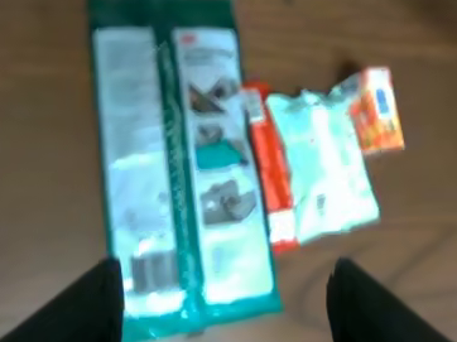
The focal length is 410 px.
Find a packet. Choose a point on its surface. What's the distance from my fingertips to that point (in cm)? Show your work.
Where the fingertips would meet: pixel (218, 280), depth ≈ 9.5 cm
Packet: pixel (184, 210), depth ≈ 34.2 cm
Forward = object depth − fingertip depth = 34.2 − 9.5 = 24.7 cm
Right of the fingertips ≈ -3.0 cm
Down from the fingertips ≈ 2.8 cm
Straight-line distance = √(forward² + right² + down²) = √(24.7² + (-3.0)² + 2.8²) = 25.0 cm
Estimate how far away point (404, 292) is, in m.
0.389
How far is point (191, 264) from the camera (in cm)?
33.3
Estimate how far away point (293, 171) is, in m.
0.366
